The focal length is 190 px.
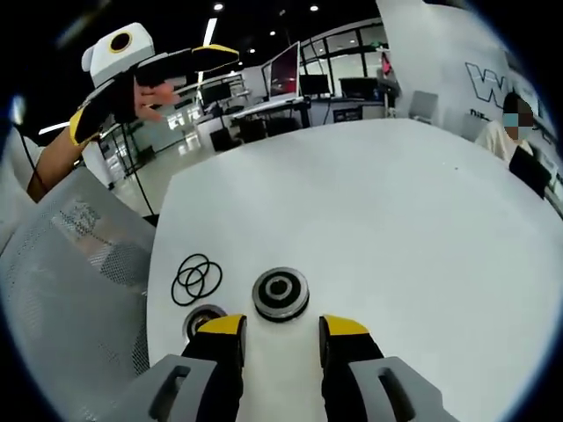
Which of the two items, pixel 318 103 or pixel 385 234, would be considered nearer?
pixel 385 234

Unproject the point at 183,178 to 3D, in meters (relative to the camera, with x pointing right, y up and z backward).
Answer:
(-0.258, 0.116, -0.419)

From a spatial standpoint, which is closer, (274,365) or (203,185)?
(274,365)

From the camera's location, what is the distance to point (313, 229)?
0.199m

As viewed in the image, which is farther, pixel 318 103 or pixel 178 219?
pixel 318 103

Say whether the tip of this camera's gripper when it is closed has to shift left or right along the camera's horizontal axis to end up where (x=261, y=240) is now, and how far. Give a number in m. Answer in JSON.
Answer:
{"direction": "left", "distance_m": 0.028}

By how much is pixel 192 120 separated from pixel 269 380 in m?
5.240

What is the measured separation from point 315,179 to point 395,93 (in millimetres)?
2222

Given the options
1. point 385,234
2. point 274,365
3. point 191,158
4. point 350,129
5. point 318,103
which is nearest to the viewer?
point 274,365

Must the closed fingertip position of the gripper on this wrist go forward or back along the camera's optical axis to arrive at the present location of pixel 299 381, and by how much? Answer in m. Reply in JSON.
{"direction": "back", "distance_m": 0.036}

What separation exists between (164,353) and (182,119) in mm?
5270

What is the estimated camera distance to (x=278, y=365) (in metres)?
0.100

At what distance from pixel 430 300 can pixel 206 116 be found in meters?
3.969

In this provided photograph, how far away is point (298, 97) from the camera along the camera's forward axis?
54.2 centimetres

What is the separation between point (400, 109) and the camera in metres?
1.521

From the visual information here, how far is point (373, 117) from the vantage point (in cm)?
174.3

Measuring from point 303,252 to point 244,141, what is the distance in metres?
3.600

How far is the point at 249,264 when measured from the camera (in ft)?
0.576

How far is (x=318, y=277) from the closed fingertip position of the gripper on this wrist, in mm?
40

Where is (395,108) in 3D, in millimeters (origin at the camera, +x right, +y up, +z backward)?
(1316, 1362, -1580)

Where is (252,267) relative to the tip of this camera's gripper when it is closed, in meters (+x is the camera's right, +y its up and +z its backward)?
(-0.033, 0.020, -0.046)

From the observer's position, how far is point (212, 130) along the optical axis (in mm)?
3029

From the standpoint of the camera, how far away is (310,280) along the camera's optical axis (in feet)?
0.496

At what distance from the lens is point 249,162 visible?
0.399 metres

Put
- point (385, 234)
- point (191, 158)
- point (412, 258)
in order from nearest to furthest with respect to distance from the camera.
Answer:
point (412, 258), point (385, 234), point (191, 158)

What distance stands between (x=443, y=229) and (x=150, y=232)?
0.432 meters

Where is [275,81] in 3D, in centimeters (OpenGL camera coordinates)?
(-3.6, 65.3, -66.6)
